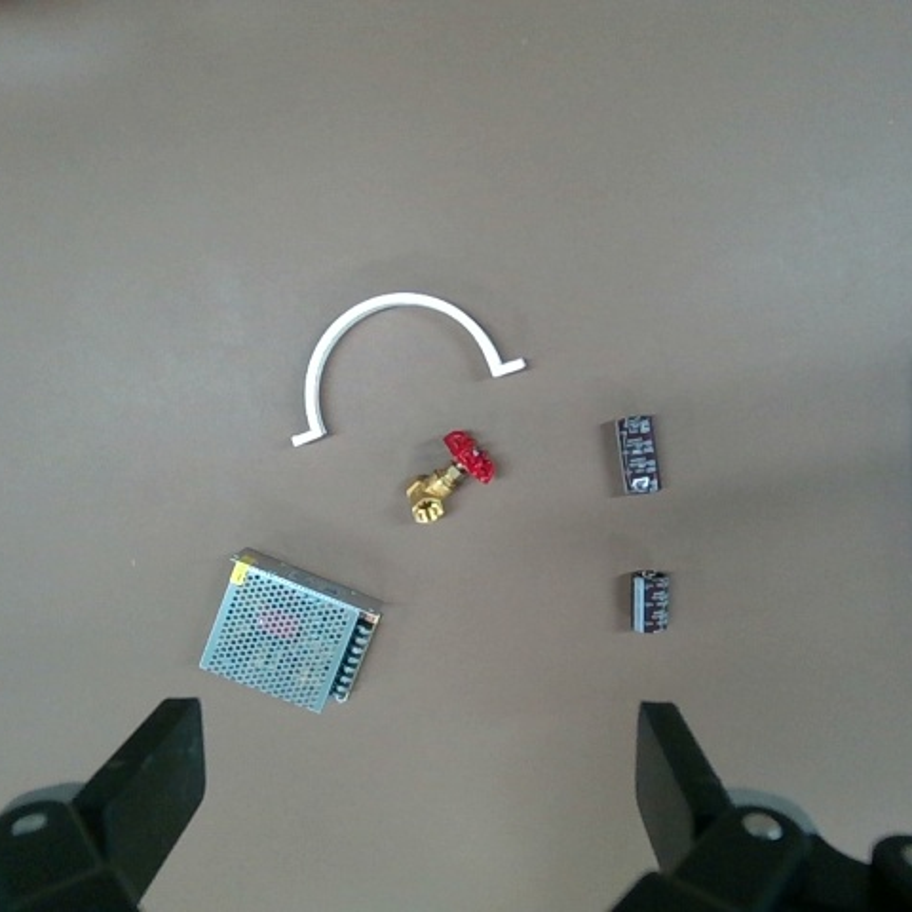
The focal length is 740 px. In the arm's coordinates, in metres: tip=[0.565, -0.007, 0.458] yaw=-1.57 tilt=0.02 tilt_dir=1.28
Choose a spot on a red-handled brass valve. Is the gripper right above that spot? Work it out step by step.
Red-handled brass valve: at (432, 489)
Spot straight below the gripper: (466, 492)
Offset right in the image ≈ -0.027 m
Offset up in the image ≈ 0.007 m
Image right, in the arm's axes = (cos(yaw), sin(yaw)) = (cos(-1.57), sin(-1.57)) = (0.001, -1.000)
Image up, in the arm's axes = (-sin(yaw), cos(yaw)) = (1.000, 0.001)
Move = offset right × image right + offset up × image up = -0.027 × (0.001, -1.000) + 0.007 × (1.000, 0.001) = (0.007, 0.027) m
Goal = tip + move = (0.565, -0.007) + (0.007, 0.027) = (0.572, 0.020) m
Length of the move = √(0.007² + 0.027²) = 0.028 m
Lined up (within 0.02 m)? 0.028 ≥ 0.02, so no
